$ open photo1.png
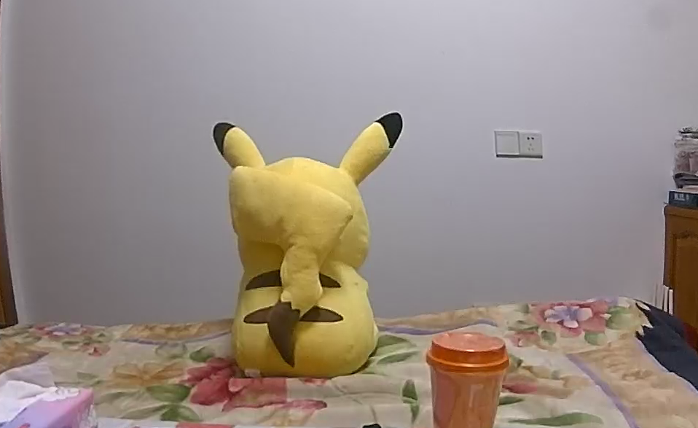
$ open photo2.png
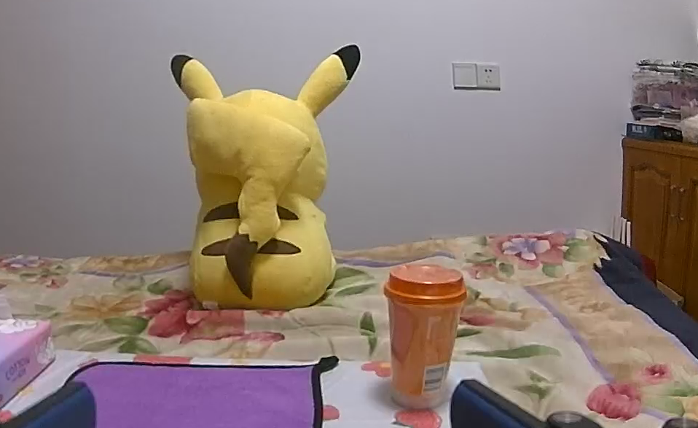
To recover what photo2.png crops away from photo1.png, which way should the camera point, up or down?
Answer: up
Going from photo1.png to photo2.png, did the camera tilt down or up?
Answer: down
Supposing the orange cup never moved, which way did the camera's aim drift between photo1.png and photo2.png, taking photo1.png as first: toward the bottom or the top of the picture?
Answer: the bottom
